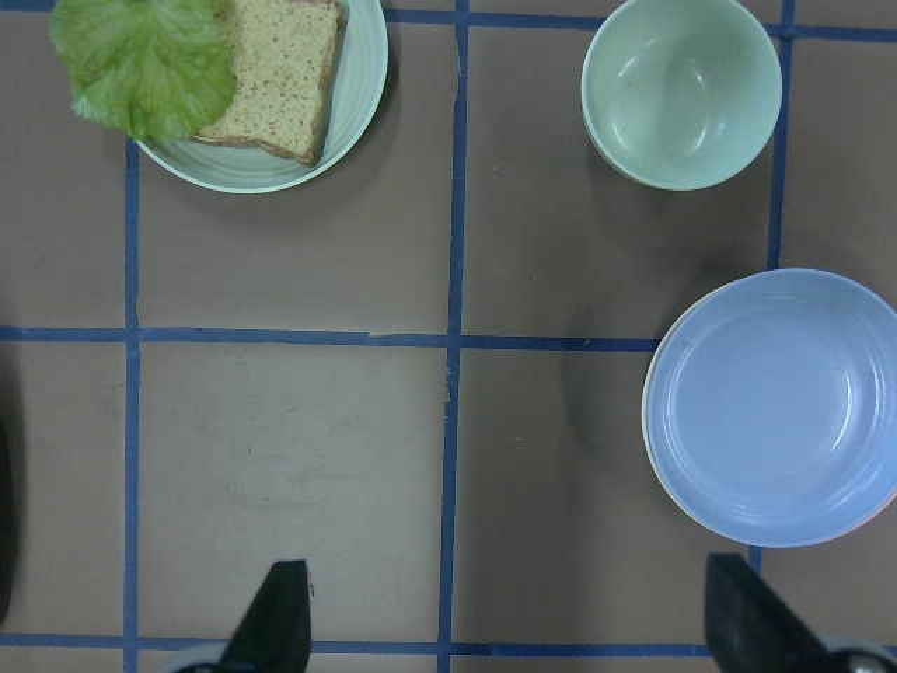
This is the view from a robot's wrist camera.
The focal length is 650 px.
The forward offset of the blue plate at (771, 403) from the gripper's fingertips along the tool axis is 33.1 cm.
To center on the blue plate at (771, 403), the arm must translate right.
